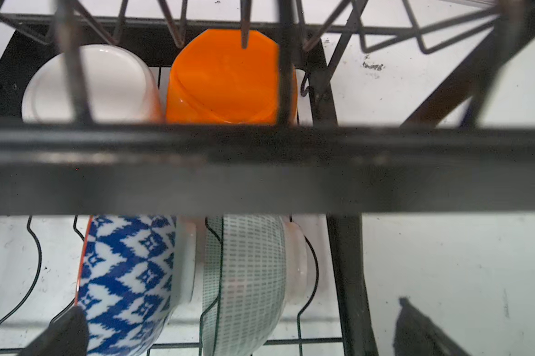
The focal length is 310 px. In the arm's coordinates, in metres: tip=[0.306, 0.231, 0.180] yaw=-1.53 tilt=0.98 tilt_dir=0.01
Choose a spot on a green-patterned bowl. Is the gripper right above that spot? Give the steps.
Green-patterned bowl: pixel (248, 283)
Spot straight below the gripper: (233, 325)
Offset right in the picture ≈ 0.007 m
Offset up in the picture ≈ 0.018 m
Picture right, in the arm's axes = (cos(yaw), sin(yaw)) = (cos(-1.53), sin(-1.53)) = (0.041, -0.999)
Picture up, in the arm's axes = (-sin(yaw), cos(yaw)) = (0.999, 0.041)
Move = offset right × picture right + offset up × picture up = 0.007 × (0.041, -0.999) + 0.018 × (0.999, 0.041) = (0.018, -0.006) m
New position = tip + move = (0.306, 0.231) + (0.018, -0.006) = (0.324, 0.225) m
Distance to move = √(0.018² + (-0.006)²) = 0.019 m
Lined up (within 0.02 m)? 0.019 < 0.02, so yes
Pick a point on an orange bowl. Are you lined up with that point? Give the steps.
Orange bowl: pixel (223, 84)
Spot straight below the gripper: (233, 325)
Offset right in the picture ≈ -0.008 m
Offset up in the picture ≈ 0.144 m
Picture right, in the arm's axes = (cos(yaw), sin(yaw)) = (cos(-1.53), sin(-1.53)) = (0.041, -0.999)
Picture up, in the arm's axes = (-sin(yaw), cos(yaw)) = (0.999, 0.041)
Move = offset right × picture right + offset up × picture up = -0.008 × (0.041, -0.999) + 0.144 × (0.999, 0.041) = (0.144, 0.014) m
New position = tip + move = (0.306, 0.231) + (0.144, 0.014) = (0.450, 0.245) m
Distance to move = √(0.144² + 0.014²) = 0.145 m
Lined up (within 0.02 m)? 0.145 ≥ 0.02, so no
